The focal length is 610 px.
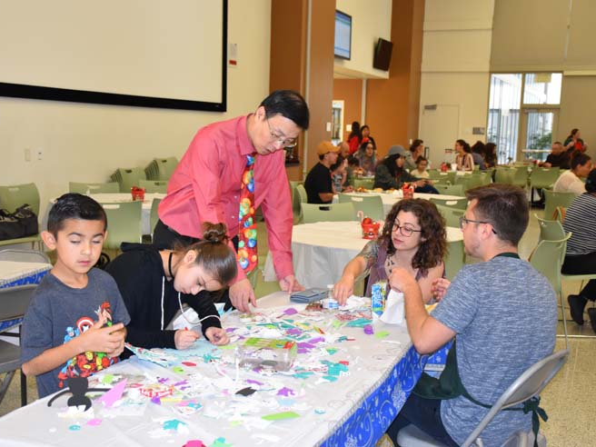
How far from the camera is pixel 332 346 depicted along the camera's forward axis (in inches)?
80.5

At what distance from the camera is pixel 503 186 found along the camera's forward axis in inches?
84.2

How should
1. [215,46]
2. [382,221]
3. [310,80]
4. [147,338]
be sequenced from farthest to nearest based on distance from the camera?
[310,80], [215,46], [382,221], [147,338]

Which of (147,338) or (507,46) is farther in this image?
(507,46)

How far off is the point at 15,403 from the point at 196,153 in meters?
1.85

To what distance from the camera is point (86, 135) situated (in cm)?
729

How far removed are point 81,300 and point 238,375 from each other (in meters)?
0.56

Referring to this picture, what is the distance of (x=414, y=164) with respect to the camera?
12.1 metres

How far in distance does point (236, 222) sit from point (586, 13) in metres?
15.8

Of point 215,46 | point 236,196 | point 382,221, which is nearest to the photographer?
point 236,196

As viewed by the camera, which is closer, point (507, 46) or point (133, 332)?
point (133, 332)

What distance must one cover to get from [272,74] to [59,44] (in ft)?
15.9

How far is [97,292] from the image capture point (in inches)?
76.2

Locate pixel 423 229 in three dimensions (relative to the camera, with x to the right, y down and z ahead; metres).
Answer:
(0.60, 0.03, 2.91)

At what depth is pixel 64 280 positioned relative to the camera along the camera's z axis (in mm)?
1879

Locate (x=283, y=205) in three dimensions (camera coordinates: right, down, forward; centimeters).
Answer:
(-7, -9, 297)

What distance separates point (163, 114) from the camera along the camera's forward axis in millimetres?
8559

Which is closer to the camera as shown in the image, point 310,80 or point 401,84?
point 310,80

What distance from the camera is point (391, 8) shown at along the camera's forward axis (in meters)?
16.4

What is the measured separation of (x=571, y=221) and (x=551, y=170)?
797 cm

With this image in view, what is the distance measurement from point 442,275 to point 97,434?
205 centimetres

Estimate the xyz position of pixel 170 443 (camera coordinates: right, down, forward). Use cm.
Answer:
(-28, 48, 133)

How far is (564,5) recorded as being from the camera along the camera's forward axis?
51.8 ft
